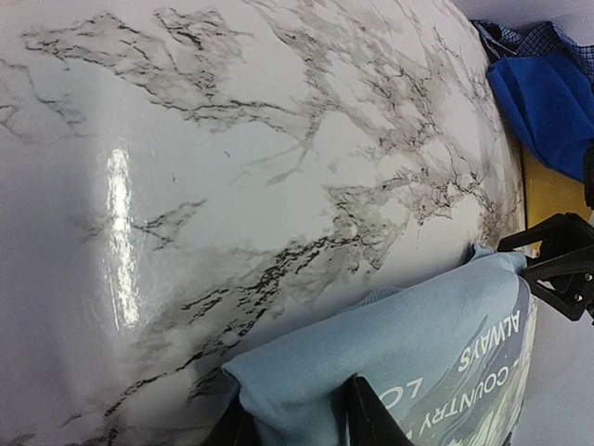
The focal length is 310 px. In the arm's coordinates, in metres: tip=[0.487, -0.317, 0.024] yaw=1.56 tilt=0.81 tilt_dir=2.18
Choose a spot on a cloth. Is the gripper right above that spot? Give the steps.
Cloth: pixel (436, 346)
Going straight down, the gripper lands at: (305, 392)
Error right in the picture ≈ 0.051 m
Error up in the picture ≈ 0.007 m
Picture right, in the arm's axes = (cos(yaw), sin(yaw)) = (cos(1.56), sin(1.56)) = (0.011, 1.000)
Picture up, in the arm's axes = (-sin(yaw), cos(yaw)) = (-1.000, 0.011)
Move = error right × picture right + error up × picture up = 0.051 × (0.011, 1.000) + 0.007 × (-1.000, 0.011) = (-0.006, 0.051) m
New position = tip + move = (0.487, -0.317) + (-0.006, 0.051) = (0.481, -0.266) m
Distance to move = √((-0.006)² + 0.051²) = 0.051 m
Lined up (within 0.02 m)? 0.051 ≥ 0.02, so no
